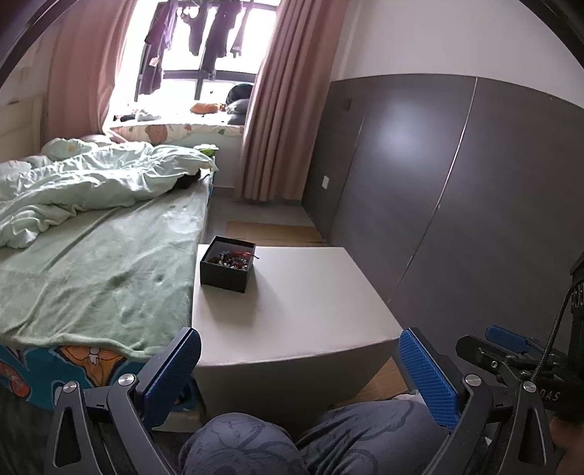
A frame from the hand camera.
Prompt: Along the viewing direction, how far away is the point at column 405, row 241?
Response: 0.93 meters

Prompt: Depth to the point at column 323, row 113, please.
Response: 1.82 meters

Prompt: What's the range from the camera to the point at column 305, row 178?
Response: 2.04 meters

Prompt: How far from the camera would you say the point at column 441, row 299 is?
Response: 0.71 meters

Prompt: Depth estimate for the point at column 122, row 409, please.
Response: 0.05 meters

